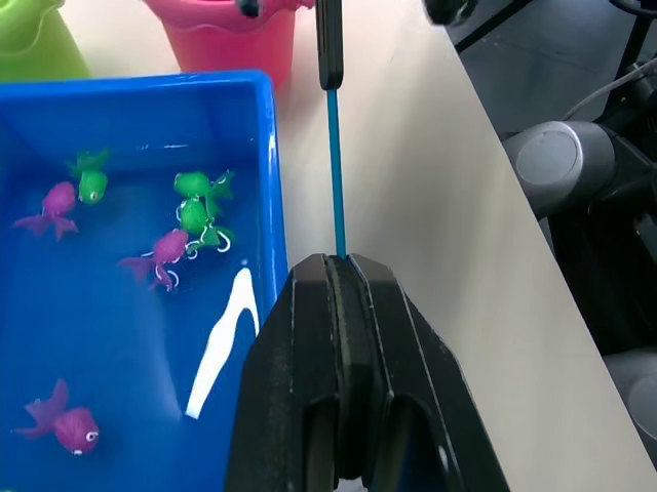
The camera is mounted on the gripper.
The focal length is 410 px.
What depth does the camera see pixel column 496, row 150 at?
Approx. 30.6 cm.
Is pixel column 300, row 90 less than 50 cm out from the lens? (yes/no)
Yes.
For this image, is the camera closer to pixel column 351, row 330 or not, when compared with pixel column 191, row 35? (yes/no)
Yes.
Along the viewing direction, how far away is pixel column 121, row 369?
Approx. 20.9 cm.
